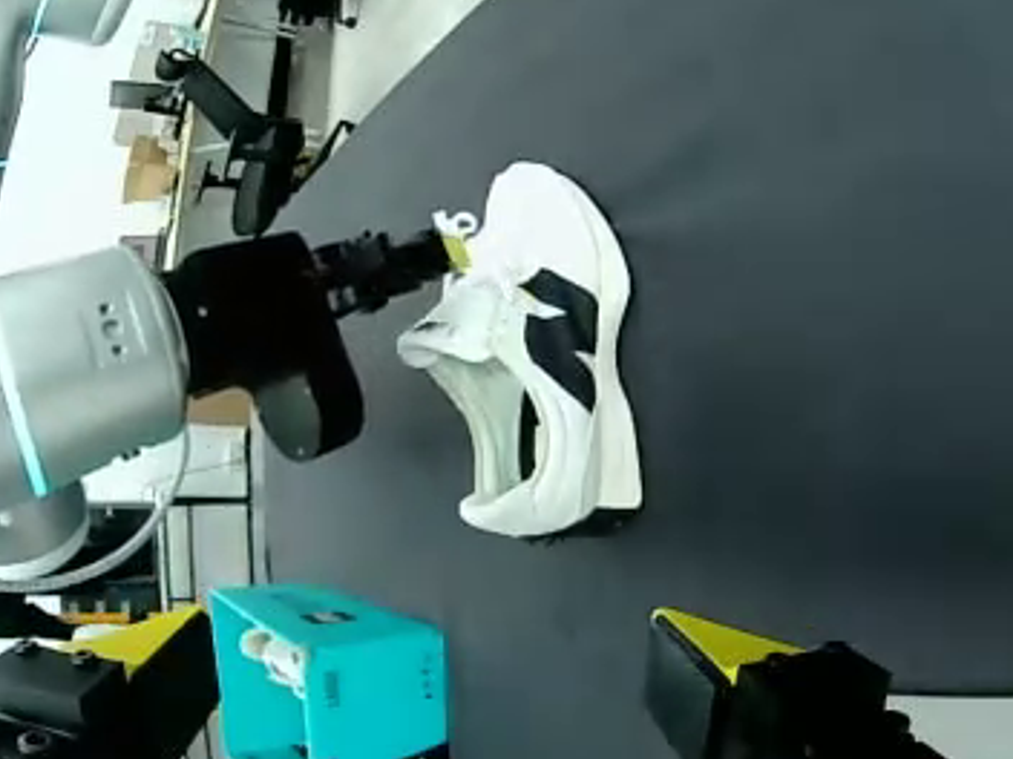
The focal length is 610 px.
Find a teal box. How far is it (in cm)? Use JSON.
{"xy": [358, 748], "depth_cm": 51.4}
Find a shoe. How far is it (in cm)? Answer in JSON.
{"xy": [516, 340], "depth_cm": 39.3}
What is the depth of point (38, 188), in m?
2.918
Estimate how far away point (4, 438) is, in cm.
18.7
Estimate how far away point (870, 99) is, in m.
0.259
